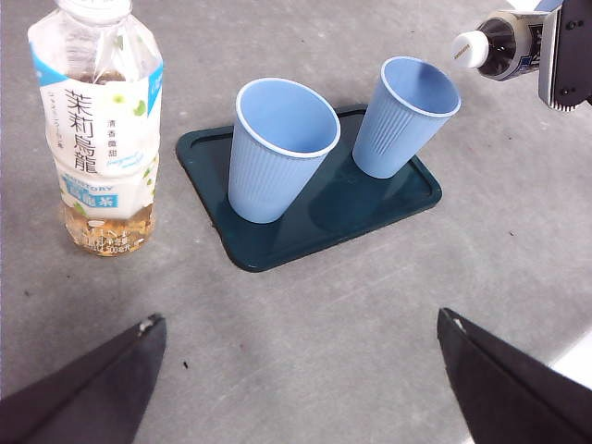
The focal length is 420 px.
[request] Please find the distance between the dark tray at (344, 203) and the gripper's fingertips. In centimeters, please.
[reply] Around 32.0 centimeters
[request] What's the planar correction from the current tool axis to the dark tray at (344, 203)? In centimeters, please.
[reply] Right 4.2 centimeters / down 6.4 centimeters
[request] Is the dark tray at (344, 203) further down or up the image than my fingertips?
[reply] Up
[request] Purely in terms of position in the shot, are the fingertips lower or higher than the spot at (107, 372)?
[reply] Higher
